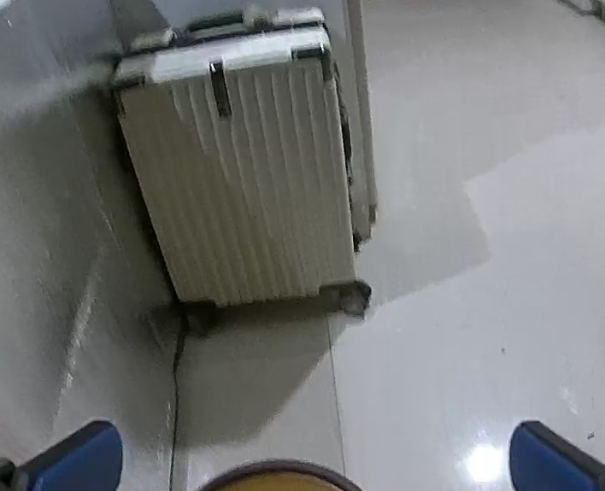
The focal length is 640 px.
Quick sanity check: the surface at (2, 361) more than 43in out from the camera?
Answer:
no
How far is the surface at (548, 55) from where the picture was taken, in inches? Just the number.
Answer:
82.1
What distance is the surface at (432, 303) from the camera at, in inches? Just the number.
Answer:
48.4
